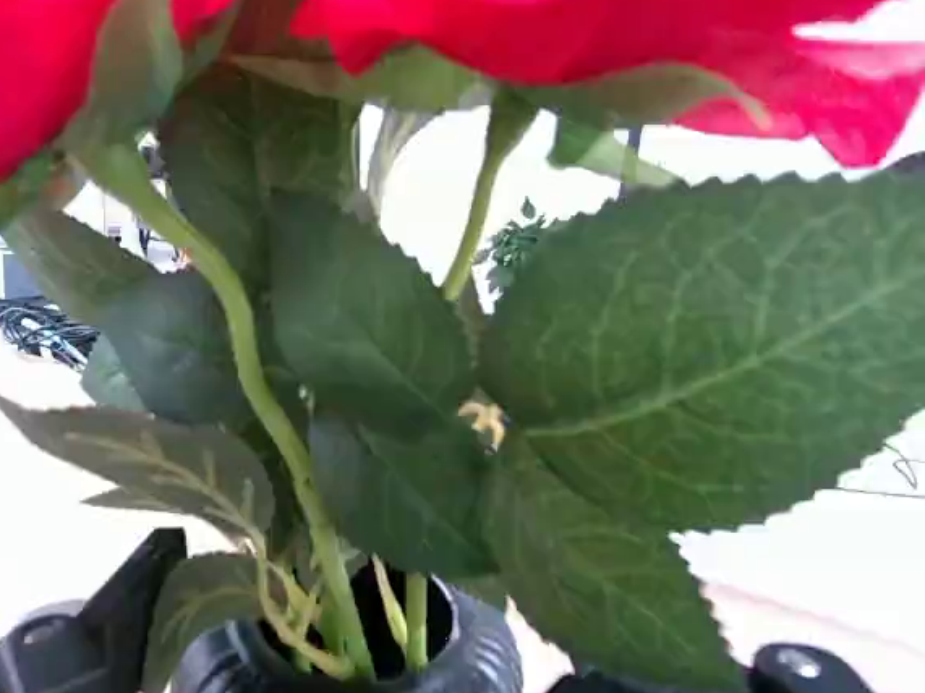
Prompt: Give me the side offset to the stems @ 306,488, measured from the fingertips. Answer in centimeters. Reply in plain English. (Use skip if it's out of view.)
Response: From here, 1.3 cm left.

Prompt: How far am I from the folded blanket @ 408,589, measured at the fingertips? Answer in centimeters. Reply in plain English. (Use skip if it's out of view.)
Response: skip

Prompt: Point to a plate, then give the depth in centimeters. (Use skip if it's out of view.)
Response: skip

